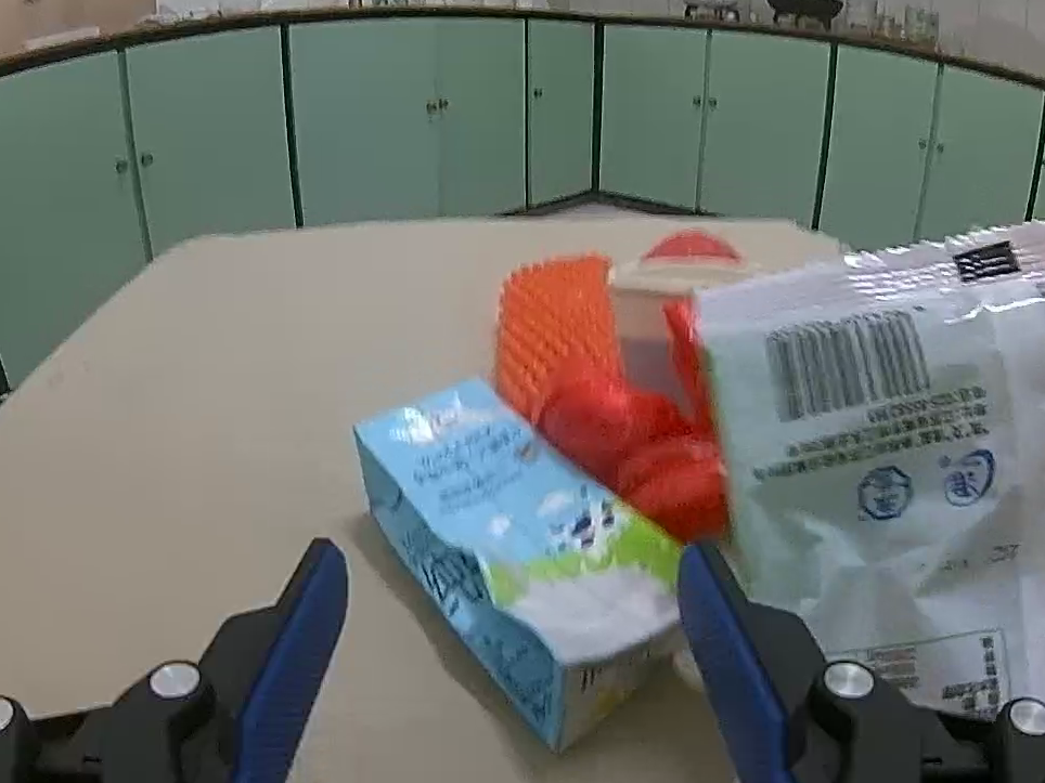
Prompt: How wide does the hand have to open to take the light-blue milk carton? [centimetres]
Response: 5.6 cm.

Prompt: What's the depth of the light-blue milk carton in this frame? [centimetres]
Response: 16.2 cm.

